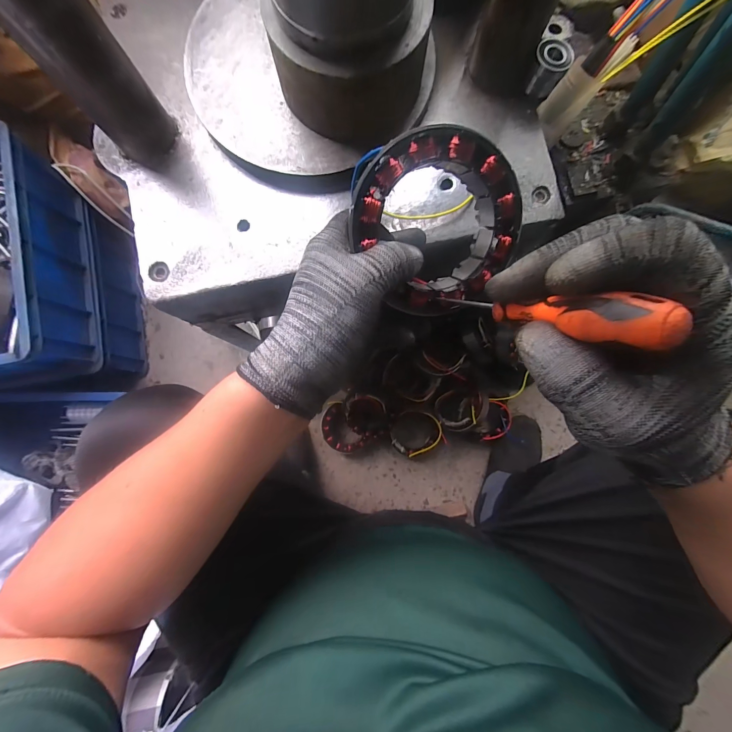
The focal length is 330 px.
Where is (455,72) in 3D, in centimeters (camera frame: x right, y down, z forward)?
(10.1, -33.3, 37.5)

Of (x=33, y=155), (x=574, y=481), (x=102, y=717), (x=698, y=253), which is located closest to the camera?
(x=698, y=253)

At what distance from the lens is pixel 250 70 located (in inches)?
13.92

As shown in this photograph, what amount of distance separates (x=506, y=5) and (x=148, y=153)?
385mm

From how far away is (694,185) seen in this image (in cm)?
90.2

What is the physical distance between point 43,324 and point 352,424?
0.562 metres

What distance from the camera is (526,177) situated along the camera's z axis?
0.365 meters

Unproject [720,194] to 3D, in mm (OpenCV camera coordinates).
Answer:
(913, -443, 851)

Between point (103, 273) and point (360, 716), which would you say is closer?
point (360, 716)

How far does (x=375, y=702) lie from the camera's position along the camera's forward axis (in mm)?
210

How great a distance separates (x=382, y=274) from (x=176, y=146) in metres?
0.335

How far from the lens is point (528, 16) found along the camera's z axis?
1.018ft

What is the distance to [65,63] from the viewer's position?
0.871 ft

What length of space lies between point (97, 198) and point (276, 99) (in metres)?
0.577

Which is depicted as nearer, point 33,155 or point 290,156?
point 290,156

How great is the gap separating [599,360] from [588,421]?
27 mm

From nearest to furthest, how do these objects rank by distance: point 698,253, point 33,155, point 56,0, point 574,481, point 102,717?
point 698,253
point 102,717
point 56,0
point 574,481
point 33,155

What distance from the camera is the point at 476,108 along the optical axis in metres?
0.372

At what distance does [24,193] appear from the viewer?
561 mm

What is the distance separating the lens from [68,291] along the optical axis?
61.7 centimetres

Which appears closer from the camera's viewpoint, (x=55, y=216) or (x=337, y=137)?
(x=337, y=137)

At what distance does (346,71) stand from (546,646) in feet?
1.587

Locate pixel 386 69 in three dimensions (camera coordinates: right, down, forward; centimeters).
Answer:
(1.7, -25.1, 28.0)
